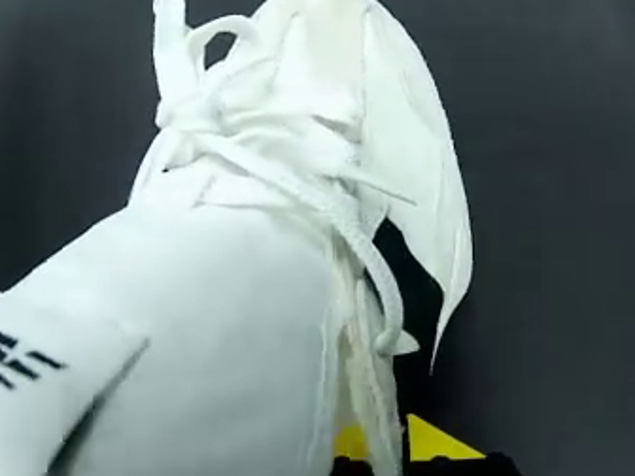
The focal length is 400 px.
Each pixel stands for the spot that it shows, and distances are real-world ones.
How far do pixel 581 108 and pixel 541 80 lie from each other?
0.091 feet

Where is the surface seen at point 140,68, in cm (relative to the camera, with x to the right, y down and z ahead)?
(-11.3, -10.4, 21.3)

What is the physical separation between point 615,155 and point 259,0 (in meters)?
0.22

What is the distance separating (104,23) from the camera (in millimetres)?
223

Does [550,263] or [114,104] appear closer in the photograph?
[550,263]

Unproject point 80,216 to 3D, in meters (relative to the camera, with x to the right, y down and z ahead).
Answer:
(-0.146, -0.016, 0.212)

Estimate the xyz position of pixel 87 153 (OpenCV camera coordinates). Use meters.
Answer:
(-0.145, -0.054, 0.214)

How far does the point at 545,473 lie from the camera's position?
0.542 feet

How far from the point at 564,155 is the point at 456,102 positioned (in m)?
0.06

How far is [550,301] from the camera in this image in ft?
0.57

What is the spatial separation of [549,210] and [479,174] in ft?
0.14

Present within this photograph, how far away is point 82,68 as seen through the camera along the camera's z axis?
22.2 centimetres

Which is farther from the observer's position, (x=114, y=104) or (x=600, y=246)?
(x=114, y=104)

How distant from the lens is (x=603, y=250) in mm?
170

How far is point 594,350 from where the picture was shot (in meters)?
0.17

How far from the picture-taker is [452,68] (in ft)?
0.61

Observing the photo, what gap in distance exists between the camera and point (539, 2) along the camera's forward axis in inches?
7.22

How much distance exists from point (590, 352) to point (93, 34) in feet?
1.23

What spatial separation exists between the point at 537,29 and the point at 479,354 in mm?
188

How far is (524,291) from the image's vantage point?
17.5 cm

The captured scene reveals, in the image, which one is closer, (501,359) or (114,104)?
(501,359)
